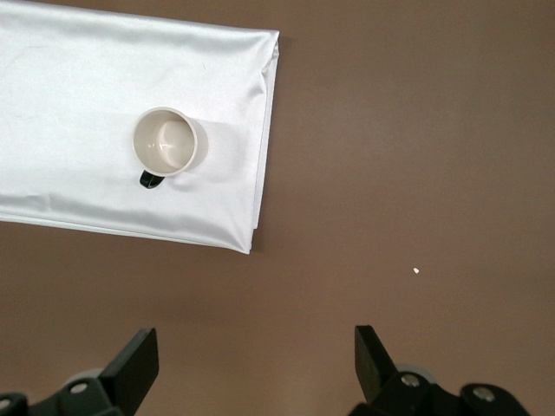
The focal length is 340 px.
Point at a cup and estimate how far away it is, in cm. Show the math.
Location: (166, 134)
Opposite edges: (166, 107), (166, 176)
Size in pixels = 176 - 107 = 69 px
Actual size: about 10.2 cm
Depth = focal length * actual size / size in pixels = 340 * 10.2 / 69 = 50.3 cm
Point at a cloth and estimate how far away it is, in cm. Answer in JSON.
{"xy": [83, 71], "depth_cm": 53.1}
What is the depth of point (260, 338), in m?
0.594
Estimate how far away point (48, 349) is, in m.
0.613
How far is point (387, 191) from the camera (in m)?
0.547
